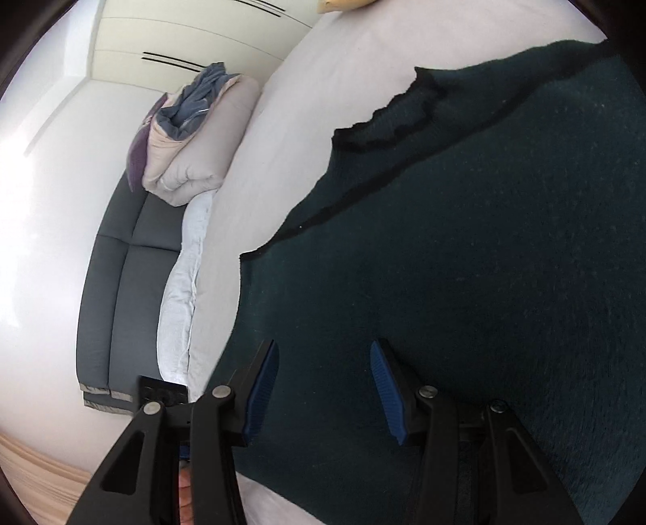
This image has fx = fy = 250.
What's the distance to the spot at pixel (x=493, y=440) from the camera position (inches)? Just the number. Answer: 2.0
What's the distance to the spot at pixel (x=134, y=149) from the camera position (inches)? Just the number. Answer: 31.2
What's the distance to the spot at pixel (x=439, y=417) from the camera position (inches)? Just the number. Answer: 2.5
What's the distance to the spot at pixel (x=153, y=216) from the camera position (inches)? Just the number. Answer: 50.0
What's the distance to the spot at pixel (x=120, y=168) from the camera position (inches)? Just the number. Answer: 50.8
